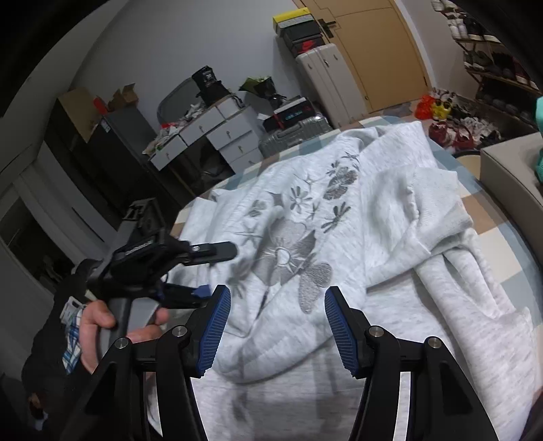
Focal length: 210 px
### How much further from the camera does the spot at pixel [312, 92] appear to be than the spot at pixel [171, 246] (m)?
around 1.104 m

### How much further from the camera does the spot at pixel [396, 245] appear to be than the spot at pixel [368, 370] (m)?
around 0.115 m

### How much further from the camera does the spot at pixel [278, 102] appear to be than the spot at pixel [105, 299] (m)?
around 1.266 m

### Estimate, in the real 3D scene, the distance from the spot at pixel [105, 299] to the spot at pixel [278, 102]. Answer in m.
around 1.686 m

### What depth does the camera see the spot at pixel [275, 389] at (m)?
around 0.154 m

